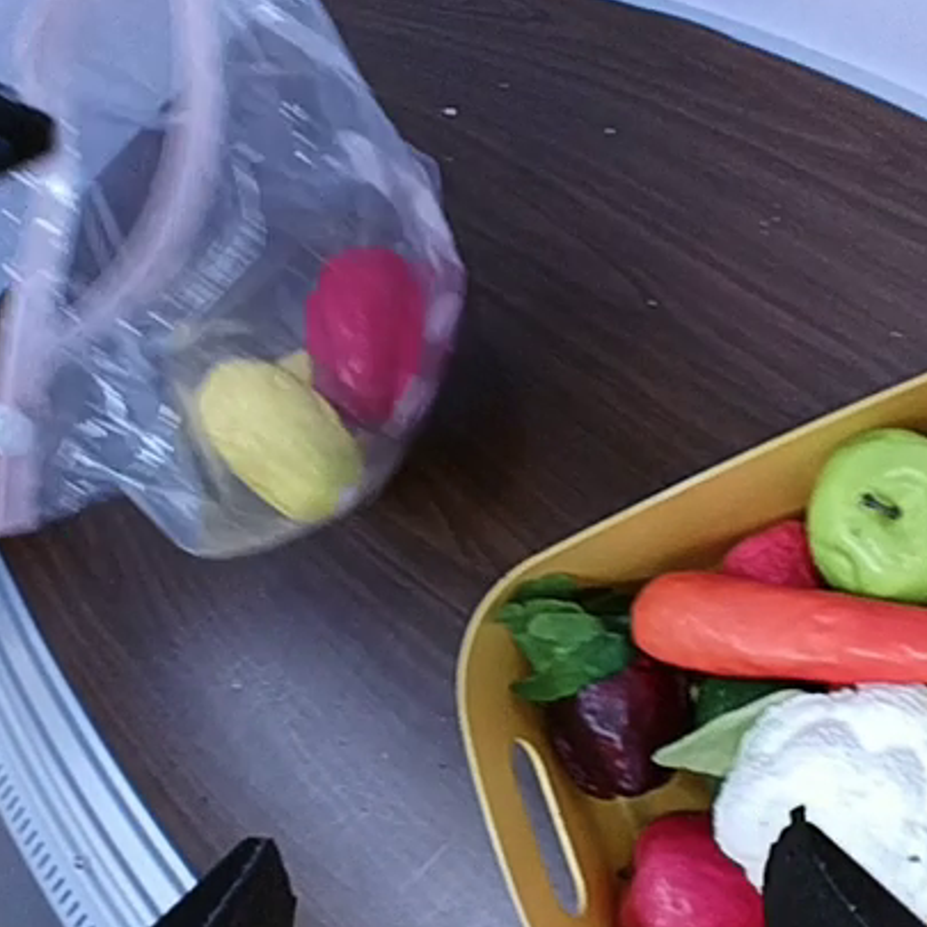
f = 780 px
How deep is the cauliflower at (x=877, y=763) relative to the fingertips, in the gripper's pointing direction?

Around 4.2 inches.

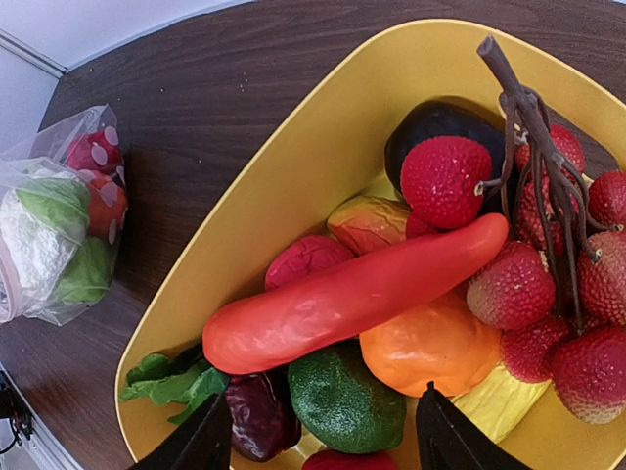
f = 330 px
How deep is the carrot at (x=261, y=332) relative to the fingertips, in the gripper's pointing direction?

Around 2.4 inches.

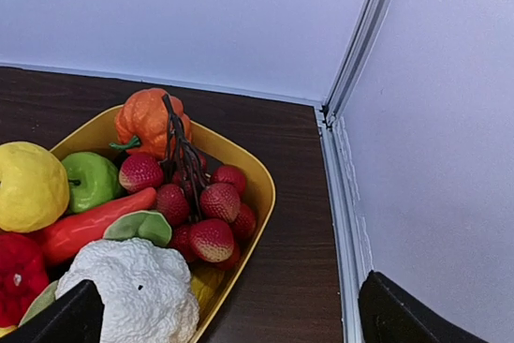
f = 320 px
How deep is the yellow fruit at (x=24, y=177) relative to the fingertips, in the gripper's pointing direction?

Around 4.1 inches.

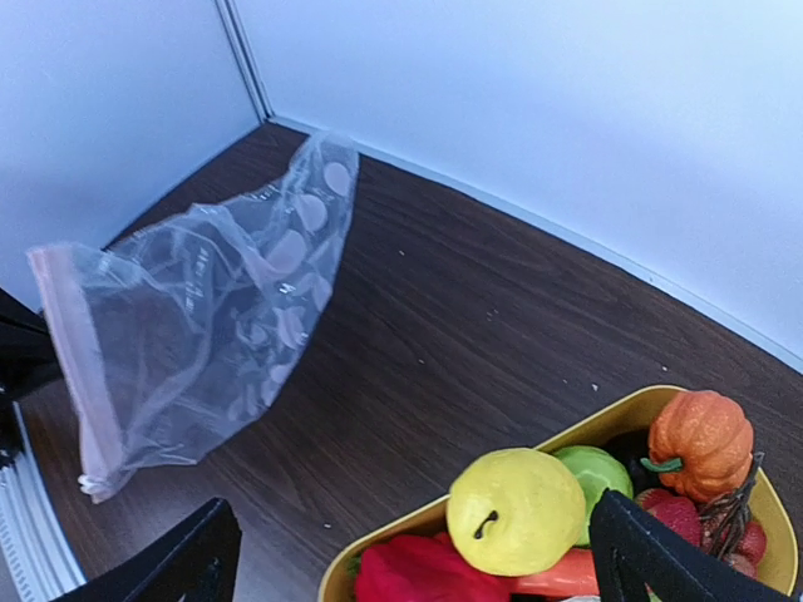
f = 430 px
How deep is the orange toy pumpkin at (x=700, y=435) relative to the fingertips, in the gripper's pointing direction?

Around 3.8 inches.

